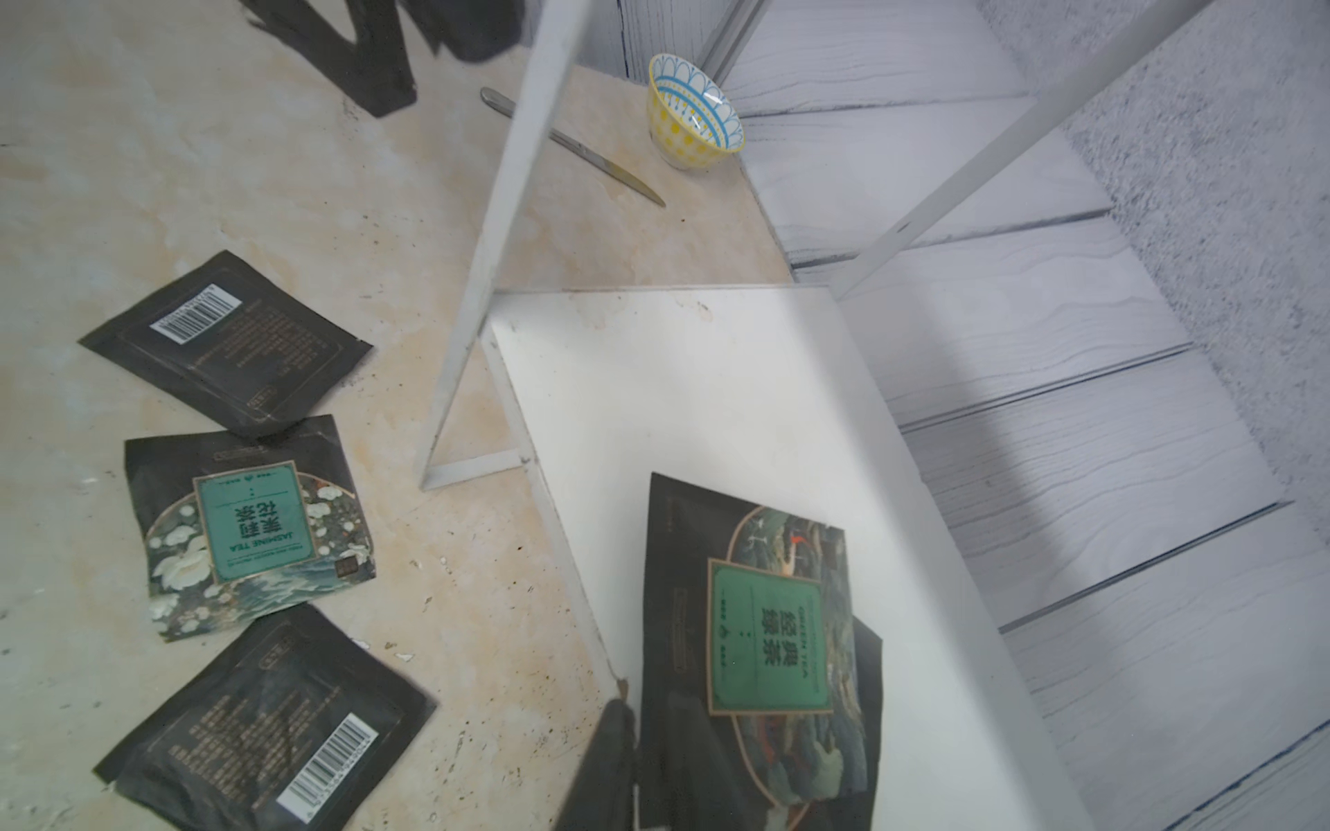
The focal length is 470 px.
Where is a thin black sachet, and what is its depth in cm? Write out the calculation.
Location: (219, 338)
Edges: (186, 403), (268, 280)
Apparent span = sqrt((268 - 186)^2 + (403 - 280)^2) = 148 px
Real span ≈ 7.6 cm
Distance = focal length * real span / apparent span = 470 * 7.6 / 148 = 24.1 cm
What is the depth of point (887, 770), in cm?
15.3
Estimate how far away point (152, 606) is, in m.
0.20
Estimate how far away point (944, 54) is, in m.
0.44
